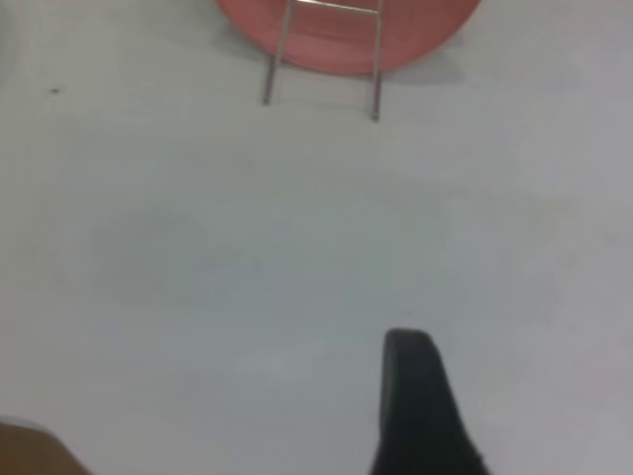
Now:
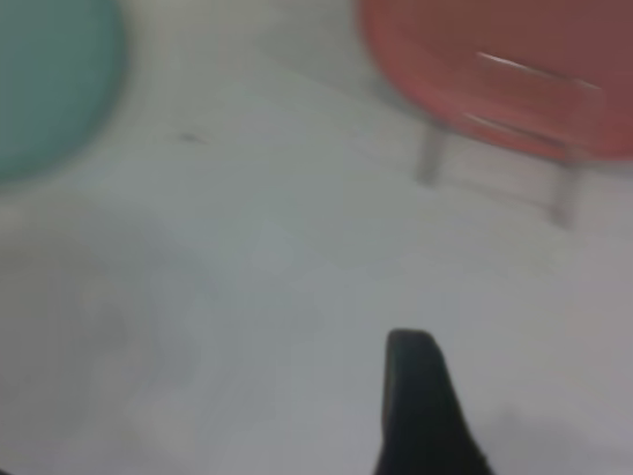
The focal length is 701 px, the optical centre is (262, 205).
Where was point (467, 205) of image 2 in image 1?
[303, 116]
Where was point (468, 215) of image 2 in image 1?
[305, 123]
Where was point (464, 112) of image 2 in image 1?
[290, 44]
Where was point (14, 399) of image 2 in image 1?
out of view
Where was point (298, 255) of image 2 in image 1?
[168, 169]
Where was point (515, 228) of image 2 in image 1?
[343, 127]
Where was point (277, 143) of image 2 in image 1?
[138, 88]
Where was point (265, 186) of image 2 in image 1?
[131, 121]
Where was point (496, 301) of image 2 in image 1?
[337, 179]
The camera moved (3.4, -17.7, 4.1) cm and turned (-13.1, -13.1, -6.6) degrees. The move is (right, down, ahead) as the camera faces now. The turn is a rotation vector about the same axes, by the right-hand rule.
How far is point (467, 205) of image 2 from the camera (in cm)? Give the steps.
In image 1: (303, 116)
Lens distortion: small
Without the rotation = (303, 116) rotated by (13.1, 13.1, 6.6) degrees = (498, -47)
Disparity in y = -47 - 205 = -252 px
Pixels from centre = -47 - 205 = -252 px
Depth = (focal length × move down - pixels from centre × move ahead) / disparity = (701 × (-17.7) - (-252) × 4.1) / (-252) = (-12407.7 - (-1033.2)) / (-252) = -11374.5 / (-252) = 45.1 cm
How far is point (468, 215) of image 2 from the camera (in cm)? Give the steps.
In image 1: (305, 123)
Lens distortion: small
Without the rotation = (305, 123) rotated by (13.1, 13.1, 6.6) degrees = (499, -39)
Disparity in y = -39 - 215 = -254 px
Pixels from centre = -39 - 205 = -244 px
Depth = (focal length × move down - pixels from centre × move ahead) / disparity = (701 × (-17.7) - (-244) × 4.1) / (-254) = (-12407.7 - (-1000.4)) / (-254) = -11407.3 / (-254) = 44.9 cm
